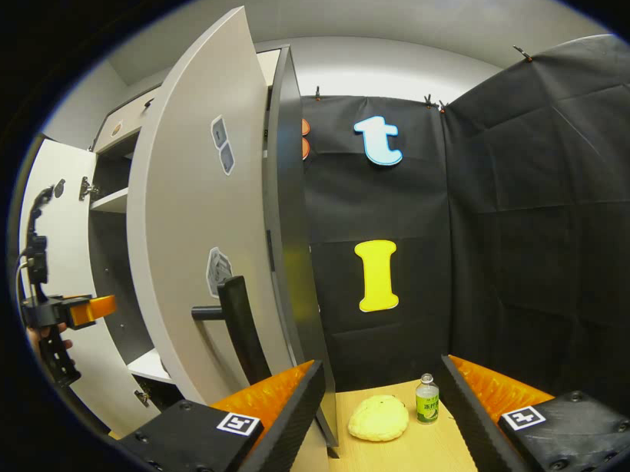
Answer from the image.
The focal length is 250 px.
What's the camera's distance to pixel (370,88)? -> 1046 mm
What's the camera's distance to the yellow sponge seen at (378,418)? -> 487 mm
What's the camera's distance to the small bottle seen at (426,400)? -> 486 mm
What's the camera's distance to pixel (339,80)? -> 1040 mm
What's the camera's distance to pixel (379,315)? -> 969 mm
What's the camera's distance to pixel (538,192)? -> 502 mm
